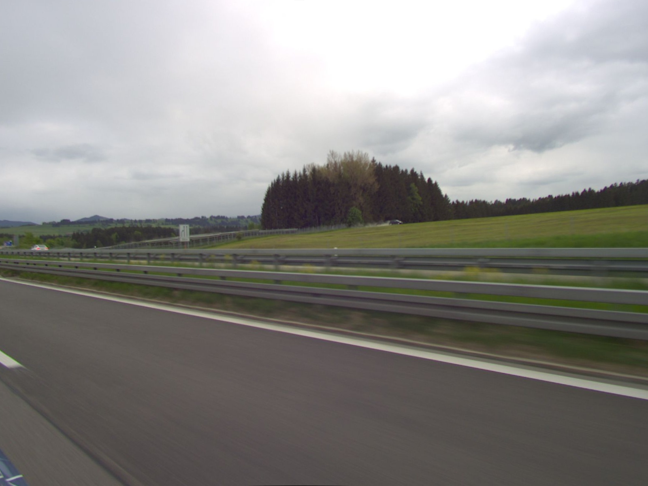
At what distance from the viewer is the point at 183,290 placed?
35.3 feet

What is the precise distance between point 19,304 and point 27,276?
34.9ft

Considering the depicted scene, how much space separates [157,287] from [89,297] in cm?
227

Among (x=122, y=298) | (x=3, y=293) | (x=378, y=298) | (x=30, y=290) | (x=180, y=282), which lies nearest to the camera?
(x=378, y=298)

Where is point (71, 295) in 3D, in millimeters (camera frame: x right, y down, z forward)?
(-8110, 1648, 12551)

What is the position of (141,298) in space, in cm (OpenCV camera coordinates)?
(-530, 156, 1143)

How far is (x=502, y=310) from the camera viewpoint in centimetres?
579

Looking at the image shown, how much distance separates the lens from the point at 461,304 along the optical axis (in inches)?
239

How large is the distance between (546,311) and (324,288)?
11.9ft

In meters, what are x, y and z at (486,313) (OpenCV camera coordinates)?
(2.29, 0.97, 5.85)

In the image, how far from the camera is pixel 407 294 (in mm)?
6574

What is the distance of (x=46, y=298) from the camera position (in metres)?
11.8

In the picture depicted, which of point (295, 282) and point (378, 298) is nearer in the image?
point (378, 298)

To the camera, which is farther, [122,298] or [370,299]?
[122,298]

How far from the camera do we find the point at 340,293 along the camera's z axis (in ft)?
24.3

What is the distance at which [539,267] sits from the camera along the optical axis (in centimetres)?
821

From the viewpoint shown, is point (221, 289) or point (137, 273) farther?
point (137, 273)

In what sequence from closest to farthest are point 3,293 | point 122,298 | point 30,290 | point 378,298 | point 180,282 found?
point 378,298, point 180,282, point 122,298, point 3,293, point 30,290

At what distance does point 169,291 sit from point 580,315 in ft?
31.0

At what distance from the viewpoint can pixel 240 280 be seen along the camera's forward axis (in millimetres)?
10727

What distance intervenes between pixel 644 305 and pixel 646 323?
0.90 meters

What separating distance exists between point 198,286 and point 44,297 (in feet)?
18.8

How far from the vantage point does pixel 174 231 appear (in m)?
47.5
